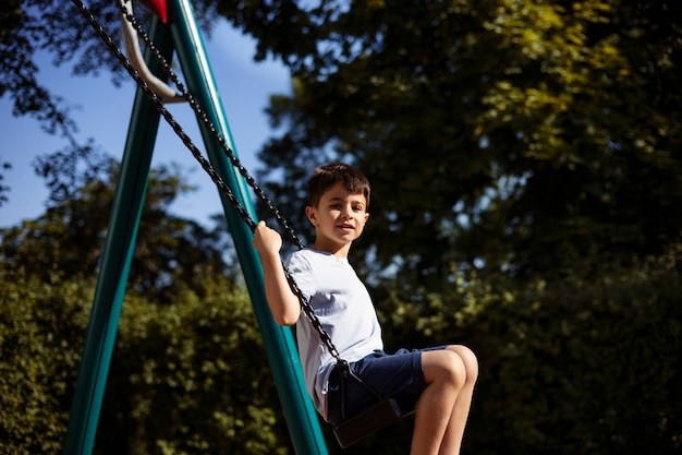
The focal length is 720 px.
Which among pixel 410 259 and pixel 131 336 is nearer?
pixel 131 336

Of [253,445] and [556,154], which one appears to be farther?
[556,154]

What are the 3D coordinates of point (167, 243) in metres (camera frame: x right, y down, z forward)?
(-3.39, 0.32, 14.12)

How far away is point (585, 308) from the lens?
6.42m

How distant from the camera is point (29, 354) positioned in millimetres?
6129

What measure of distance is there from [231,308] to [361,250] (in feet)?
19.1

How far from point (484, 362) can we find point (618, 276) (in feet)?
7.07

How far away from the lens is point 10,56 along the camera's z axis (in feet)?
23.1

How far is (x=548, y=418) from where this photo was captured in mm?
6379

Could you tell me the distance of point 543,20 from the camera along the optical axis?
9.91m

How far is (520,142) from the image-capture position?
32.5 feet

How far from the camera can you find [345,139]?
569 inches

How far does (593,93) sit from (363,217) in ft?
26.6

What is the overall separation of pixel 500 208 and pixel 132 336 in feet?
23.4

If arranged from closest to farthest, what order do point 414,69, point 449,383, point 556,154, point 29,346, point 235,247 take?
point 449,383, point 235,247, point 29,346, point 556,154, point 414,69

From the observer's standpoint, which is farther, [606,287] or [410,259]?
[410,259]

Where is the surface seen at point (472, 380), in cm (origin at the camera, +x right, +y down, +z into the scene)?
(43, 50, 236)

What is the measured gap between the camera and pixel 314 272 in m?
2.45

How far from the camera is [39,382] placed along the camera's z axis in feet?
20.1

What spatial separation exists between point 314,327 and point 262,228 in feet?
1.22

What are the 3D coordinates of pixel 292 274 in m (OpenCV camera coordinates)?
(-0.16, 0.16, 2.43)

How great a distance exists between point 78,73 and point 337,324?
8.49m

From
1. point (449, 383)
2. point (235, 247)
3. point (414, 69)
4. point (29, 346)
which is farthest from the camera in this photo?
point (414, 69)
